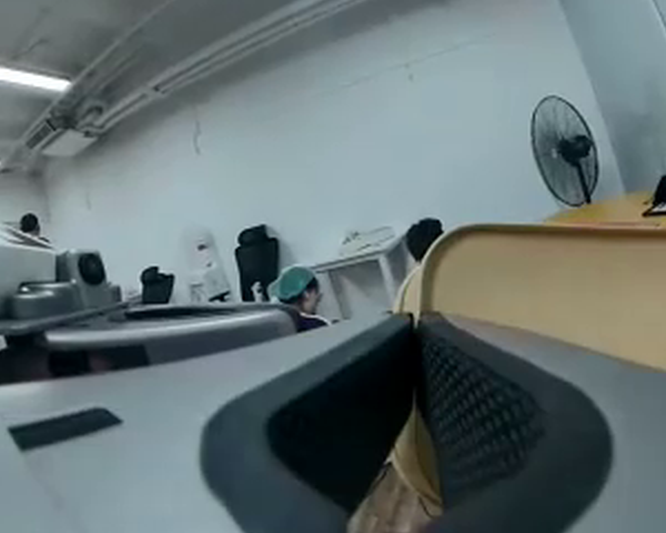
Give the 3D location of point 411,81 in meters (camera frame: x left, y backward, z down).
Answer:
(-0.637, -2.534, -1.588)

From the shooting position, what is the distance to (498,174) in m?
2.412

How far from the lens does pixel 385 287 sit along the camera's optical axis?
9.976 ft

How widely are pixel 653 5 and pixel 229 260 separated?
13.521 feet

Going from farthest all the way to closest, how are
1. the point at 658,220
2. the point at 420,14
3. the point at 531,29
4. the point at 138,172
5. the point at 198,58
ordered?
the point at 138,172, the point at 198,58, the point at 420,14, the point at 531,29, the point at 658,220

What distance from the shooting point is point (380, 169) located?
112.95 inches

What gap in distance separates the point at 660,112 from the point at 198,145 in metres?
4.263

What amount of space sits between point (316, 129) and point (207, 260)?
1924 millimetres

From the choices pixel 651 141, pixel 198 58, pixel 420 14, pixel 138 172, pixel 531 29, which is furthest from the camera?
pixel 138 172

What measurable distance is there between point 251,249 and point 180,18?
264.3cm

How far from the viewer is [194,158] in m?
3.825

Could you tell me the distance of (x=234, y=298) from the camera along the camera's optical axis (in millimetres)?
3921

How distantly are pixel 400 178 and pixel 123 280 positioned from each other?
4244mm

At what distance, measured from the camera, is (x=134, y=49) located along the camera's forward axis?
343.3 centimetres

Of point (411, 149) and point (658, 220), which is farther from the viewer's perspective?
point (411, 149)

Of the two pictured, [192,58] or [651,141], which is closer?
[651,141]

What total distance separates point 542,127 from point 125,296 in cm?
486.6

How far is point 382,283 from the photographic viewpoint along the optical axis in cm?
303.5

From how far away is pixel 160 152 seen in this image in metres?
4.069

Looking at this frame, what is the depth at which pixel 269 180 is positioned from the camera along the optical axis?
3.410 metres

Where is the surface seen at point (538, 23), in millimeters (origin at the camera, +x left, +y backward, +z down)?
(-1624, -1862, -1916)

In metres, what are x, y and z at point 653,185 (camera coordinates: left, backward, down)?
(-1.800, -1.320, -0.329)
